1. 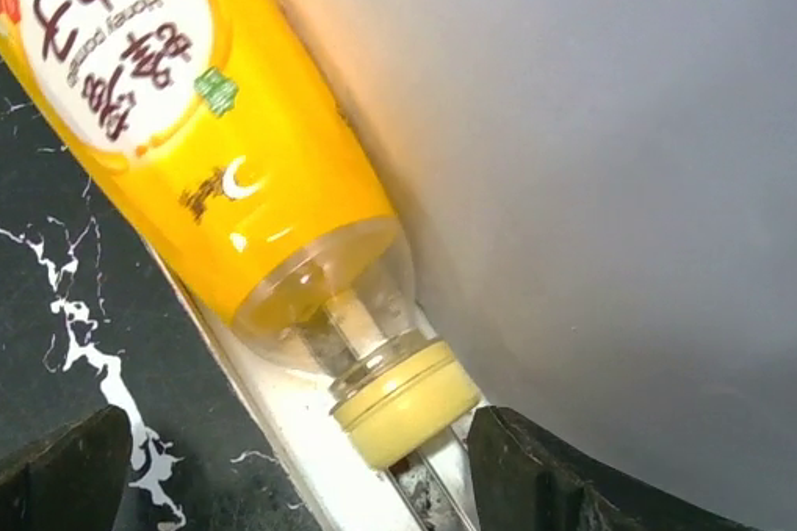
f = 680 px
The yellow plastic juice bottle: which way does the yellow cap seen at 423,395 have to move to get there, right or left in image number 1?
left
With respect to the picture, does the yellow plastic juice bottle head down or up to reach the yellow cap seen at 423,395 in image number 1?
down
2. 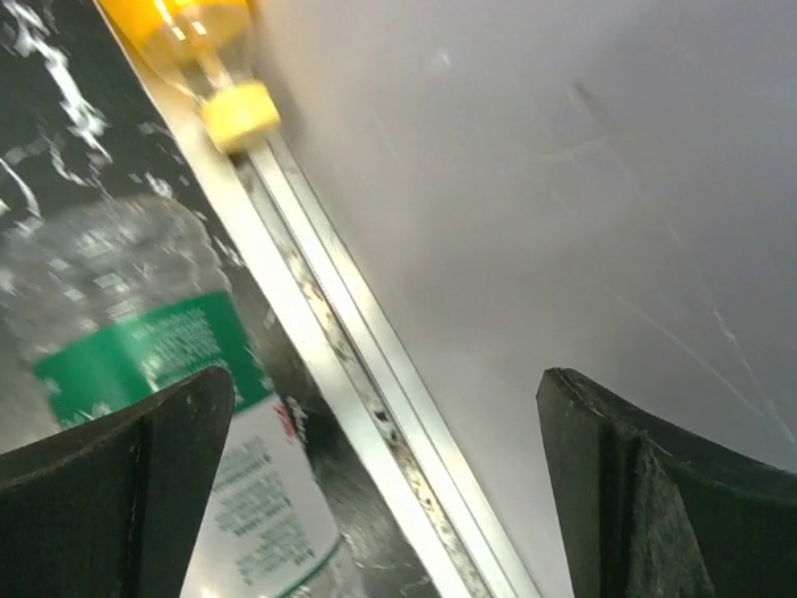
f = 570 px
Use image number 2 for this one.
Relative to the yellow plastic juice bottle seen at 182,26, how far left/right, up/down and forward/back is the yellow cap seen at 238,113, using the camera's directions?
right: 0.7 in; down: 1.1 in; forward: 0.5 in
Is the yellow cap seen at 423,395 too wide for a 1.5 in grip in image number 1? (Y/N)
N
